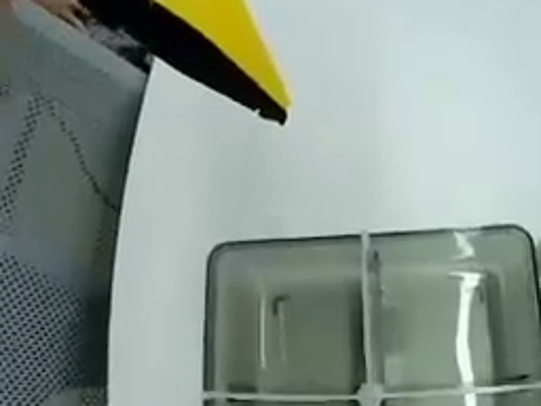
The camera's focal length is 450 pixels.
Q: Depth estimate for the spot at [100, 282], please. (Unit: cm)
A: 25.7 cm
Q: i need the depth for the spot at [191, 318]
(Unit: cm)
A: 20.5 cm
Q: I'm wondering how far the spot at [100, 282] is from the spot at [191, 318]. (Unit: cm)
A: 8.5 cm
